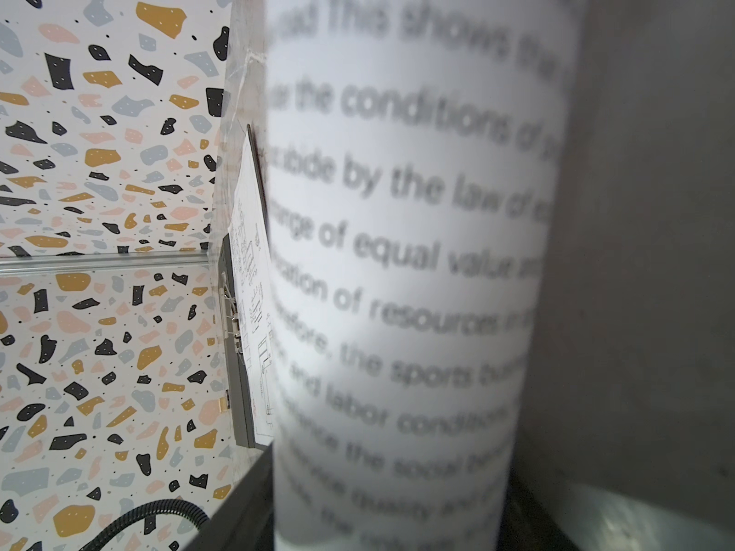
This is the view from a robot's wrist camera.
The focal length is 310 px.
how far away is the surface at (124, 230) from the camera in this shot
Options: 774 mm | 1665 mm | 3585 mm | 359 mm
774 mm
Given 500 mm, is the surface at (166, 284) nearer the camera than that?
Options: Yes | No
No
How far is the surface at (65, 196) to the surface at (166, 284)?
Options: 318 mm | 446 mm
318 mm
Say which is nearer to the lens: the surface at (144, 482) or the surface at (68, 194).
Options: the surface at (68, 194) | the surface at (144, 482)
the surface at (68, 194)
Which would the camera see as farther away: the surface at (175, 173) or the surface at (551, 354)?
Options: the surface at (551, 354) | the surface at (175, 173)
the surface at (175, 173)
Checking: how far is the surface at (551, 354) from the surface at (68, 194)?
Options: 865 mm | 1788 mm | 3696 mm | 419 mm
865 mm
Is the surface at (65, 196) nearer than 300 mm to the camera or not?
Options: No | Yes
No
